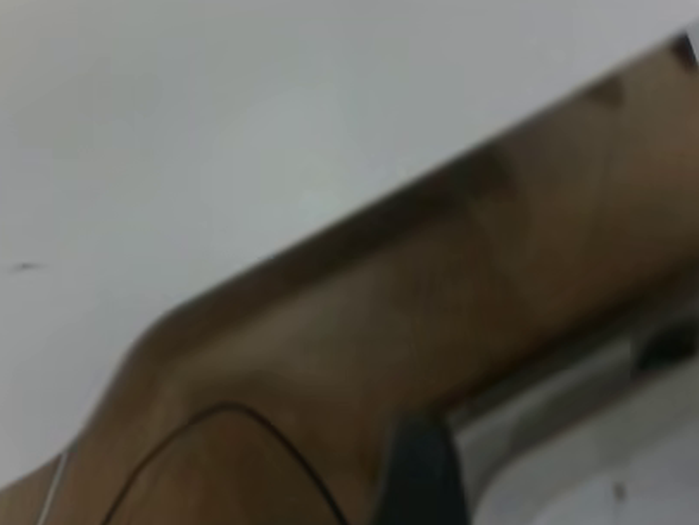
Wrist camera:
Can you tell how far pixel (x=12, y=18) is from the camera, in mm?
Its depth is about 322 millimetres.
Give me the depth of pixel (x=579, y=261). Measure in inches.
The depth is 39.8 inches.
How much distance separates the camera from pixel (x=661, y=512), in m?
It's 0.746 metres away.
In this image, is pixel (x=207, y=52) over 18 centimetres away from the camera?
Yes
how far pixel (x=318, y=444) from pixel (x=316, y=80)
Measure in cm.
Estimated: 68.9 centimetres.
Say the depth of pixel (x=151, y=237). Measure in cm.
I'd say 31.5 centimetres.
